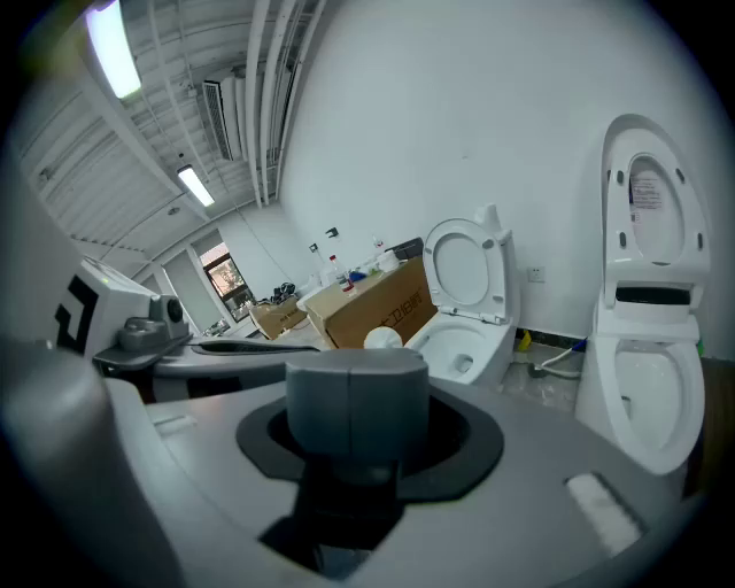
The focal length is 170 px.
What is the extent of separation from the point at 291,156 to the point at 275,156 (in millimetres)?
367

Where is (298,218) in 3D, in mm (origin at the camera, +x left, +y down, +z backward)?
(1370, -1360, -2973)

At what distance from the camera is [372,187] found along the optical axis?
1182 millimetres

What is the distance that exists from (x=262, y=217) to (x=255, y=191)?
84.1cm

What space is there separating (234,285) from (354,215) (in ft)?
11.60

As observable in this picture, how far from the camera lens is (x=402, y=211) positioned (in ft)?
3.60

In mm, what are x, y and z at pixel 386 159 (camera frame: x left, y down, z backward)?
(-98, -838, -940)

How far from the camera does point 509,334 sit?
566 millimetres

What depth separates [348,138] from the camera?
3.456 feet

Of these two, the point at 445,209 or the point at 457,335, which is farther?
the point at 445,209

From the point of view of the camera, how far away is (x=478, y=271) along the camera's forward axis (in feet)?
1.89

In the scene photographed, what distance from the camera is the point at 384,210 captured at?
1.22m

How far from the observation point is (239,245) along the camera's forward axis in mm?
3161

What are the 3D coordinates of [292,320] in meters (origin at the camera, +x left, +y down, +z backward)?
(1.258, 0.480, -2.605)

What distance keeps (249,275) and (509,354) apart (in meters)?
4.29

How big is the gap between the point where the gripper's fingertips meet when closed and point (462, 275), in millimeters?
665

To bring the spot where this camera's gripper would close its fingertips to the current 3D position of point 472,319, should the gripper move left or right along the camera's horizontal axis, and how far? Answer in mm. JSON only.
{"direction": "right", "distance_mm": 446}

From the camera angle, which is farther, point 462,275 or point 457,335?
point 457,335

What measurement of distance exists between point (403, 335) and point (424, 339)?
0.23 m

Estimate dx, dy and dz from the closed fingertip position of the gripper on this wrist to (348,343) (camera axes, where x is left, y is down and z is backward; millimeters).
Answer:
(102, 205, -709)

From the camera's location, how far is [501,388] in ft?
2.18

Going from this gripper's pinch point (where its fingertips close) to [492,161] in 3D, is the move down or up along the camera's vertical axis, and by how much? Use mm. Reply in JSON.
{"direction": "up", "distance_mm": 597}

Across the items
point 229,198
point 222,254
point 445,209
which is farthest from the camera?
point 222,254

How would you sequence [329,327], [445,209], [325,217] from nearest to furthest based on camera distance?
[329,327], [445,209], [325,217]

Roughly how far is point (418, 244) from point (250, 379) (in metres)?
0.99

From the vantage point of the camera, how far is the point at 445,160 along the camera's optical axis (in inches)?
27.07

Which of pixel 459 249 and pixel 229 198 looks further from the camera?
pixel 229 198
